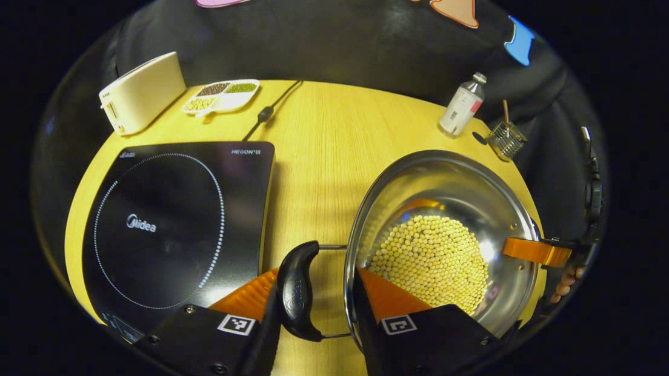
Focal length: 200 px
1. Is a shiny steel pot visible?
yes
2. Estimate how far from the lens the spot at 174,163 is. Measure in cm.
16.2 cm
3. Let me know the depth of the black induction cooktop. Measure in cm.
12.6 cm
4. 17 cm — is the tabletop at 319,148 closer than that to the camera?
no
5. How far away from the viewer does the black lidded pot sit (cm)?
This image doesn't seem to have a black lidded pot in it.
